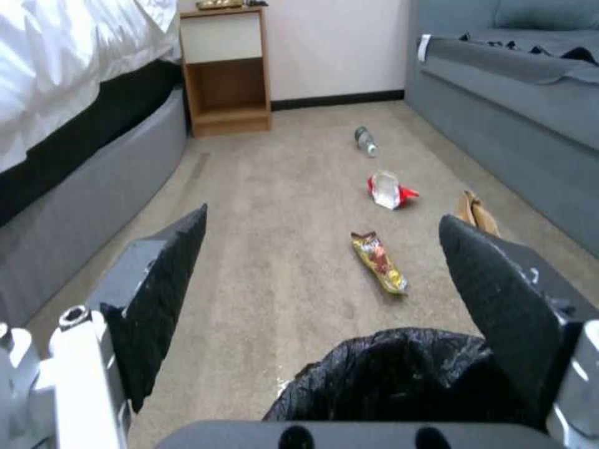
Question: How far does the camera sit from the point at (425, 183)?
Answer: 1.055 metres

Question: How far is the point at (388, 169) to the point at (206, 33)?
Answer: 0.951 metres

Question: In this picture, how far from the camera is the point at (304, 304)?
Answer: 0.669 metres

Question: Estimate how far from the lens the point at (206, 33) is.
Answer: 1.398 metres

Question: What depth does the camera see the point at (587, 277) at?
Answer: 0.680 metres

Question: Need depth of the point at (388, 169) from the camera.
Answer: 1.149 metres

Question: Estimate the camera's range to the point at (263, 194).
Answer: 1.060 metres

